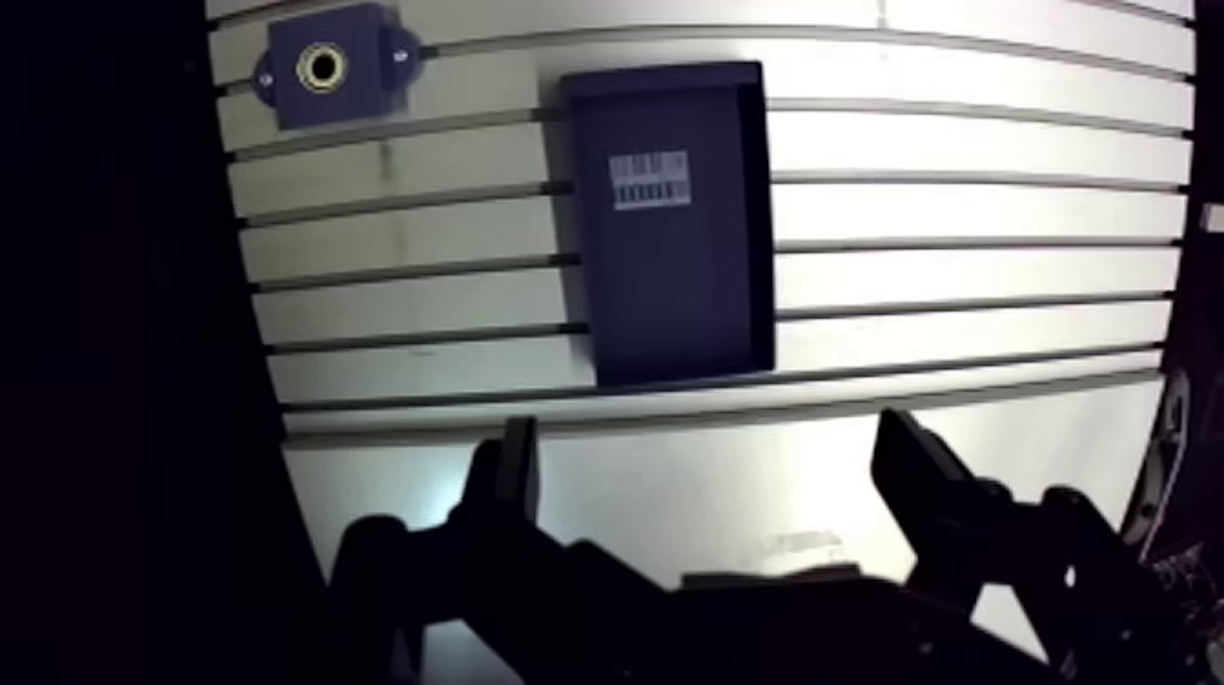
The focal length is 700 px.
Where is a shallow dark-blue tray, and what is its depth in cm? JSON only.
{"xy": [674, 274], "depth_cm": 47.1}
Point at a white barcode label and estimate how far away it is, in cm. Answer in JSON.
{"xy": [649, 179], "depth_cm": 44.7}
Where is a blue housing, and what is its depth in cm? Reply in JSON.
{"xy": [328, 68], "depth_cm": 40.3}
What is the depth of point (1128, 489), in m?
0.54
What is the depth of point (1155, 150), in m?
0.43
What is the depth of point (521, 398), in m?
0.51
